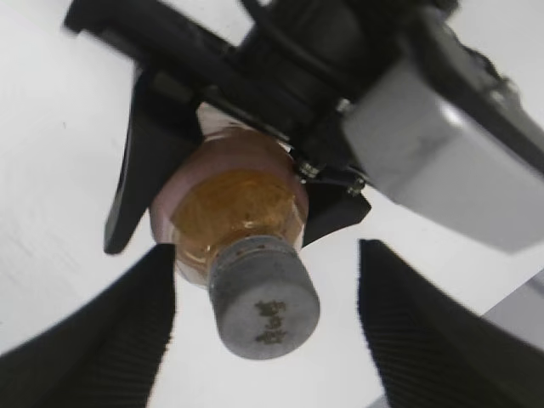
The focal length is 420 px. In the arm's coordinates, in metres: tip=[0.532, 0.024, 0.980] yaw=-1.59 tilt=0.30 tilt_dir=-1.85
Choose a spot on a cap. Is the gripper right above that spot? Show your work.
Cap: pixel (265, 301)
Spot straight below the gripper: (270, 276)
Offset right in the picture ≈ -0.006 m
Offset up in the picture ≈ 0.004 m
Picture right, in the arm's axes = (cos(yaw), sin(yaw)) = (cos(-1.59), sin(-1.59)) = (-0.019, -1.000)
Picture up, in the arm's axes = (-sin(yaw), cos(yaw)) = (1.000, -0.019)
Move = offset right × picture right + offset up × picture up = -0.006 × (-0.019, -1.000) + 0.004 × (1.000, -0.019) = (0.004, 0.006) m
Goal = tip + move = (0.532, 0.024) + (0.004, 0.006) = (0.536, 0.030) m
Distance to move = √(0.004² + 0.006²) = 0.007 m
Lined up (within 0.02 m)? 0.007 < 0.02, so yes
